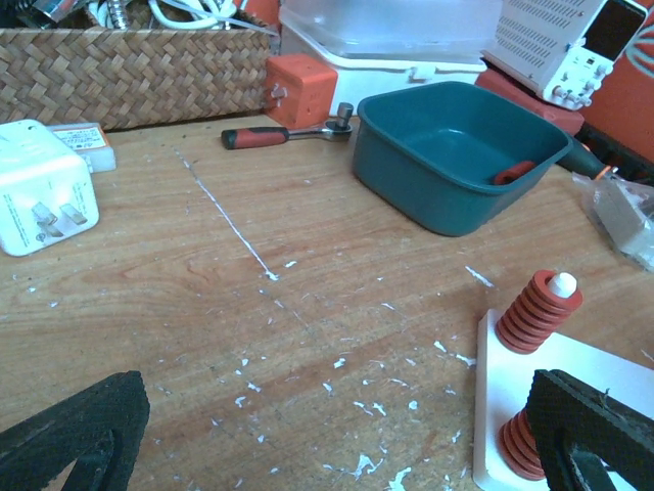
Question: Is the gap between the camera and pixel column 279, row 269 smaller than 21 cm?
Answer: No

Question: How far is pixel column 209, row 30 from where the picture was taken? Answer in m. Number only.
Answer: 0.347

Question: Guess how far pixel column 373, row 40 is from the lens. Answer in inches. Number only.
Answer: 17.1

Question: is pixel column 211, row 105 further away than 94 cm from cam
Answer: No

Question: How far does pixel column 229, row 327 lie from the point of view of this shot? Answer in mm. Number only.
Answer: 242

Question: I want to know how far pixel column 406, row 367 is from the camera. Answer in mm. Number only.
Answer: 250

